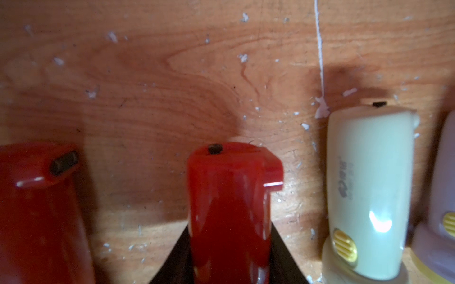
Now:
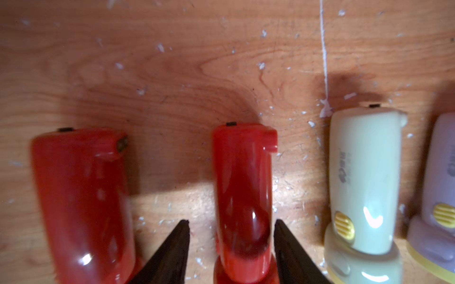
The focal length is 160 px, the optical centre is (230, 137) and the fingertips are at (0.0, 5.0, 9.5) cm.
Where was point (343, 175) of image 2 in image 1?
[344, 189]
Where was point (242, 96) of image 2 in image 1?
[221, 96]
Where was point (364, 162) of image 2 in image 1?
[370, 174]
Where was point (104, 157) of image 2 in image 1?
[31, 185]
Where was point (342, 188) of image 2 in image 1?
[343, 204]
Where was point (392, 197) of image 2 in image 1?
[402, 215]
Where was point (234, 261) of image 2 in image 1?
out of view
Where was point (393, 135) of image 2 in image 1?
[404, 141]
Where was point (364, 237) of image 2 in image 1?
[369, 260]
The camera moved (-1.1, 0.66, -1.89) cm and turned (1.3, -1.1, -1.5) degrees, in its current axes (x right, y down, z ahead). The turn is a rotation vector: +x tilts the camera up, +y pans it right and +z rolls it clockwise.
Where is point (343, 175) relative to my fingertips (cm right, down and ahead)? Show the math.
Match in image 1: (344, 189)
Lens distortion: small
Without the rotation = (344, 189) rotated by (-1.3, 1.1, 1.5) degrees = (348, 197)
Shift in y = 197 - 175 = 22 px
Pixels from centre = 197 - 137 = 60 px
Depth = (focal length × move down - pixels from centre × move ahead) / shift = (160 × 0.66 - 60 × (-1.89)) / 22 = (105.6 - (-113.4)) / 22 = 219 / 22 = 10.0 cm
Right of the camera = (x - centre x) × depth / focal length = (343 - 230) × 10.0 / 160 = 7.1 cm
Down from the camera = (y - centre y) × depth / focal length = (175 - 137) × 10.0 / 160 = 2.4 cm
Offset = (right, down, depth) - fingertips = (7.1, 2.4, 10.0) - (0.0, 5.0, 9.5) = (7.1, -2.6, 0.5) cm
Is that point where the fingertips would close? no
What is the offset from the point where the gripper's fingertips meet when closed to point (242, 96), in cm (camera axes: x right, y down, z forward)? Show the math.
Match in image 1: (221, 96)
Lens distortion: small
Without the rotation = (221, 96) rotated by (-1.3, 1.1, 1.5) degrees = (225, 100)
Shift in x = 225 - 242 = -17 px
Pixels from centre = 225 - 230 = -5 px
Depth = (focal length × move right - pixels from centre × move ahead) / shift = (160 × (-1.1) - (-5) × (-1.89)) / (-17) = (-176 - 9.45) / (-17) = -185.45 / (-17) = 10.9 cm
Right of the camera ≈ 0.8 cm
Down from the camera ≈ -2.6 cm
Offset = (right, down, depth) - fingertips = (0.8, -2.6, 10.9) - (0.0, 5.0, 9.5) = (0.8, -7.6, 1.4) cm
Is that point where the fingertips would close? no
